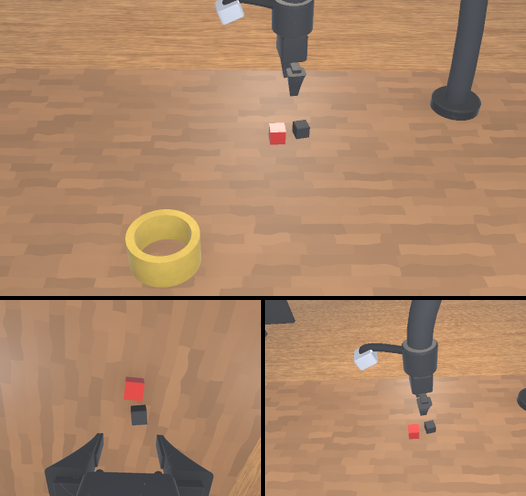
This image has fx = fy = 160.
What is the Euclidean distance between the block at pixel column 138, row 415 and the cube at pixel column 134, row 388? 1.7 in
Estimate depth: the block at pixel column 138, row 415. 9.5 in
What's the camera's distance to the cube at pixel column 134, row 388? 8.8 in
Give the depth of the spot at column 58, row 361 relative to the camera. 9.3 in
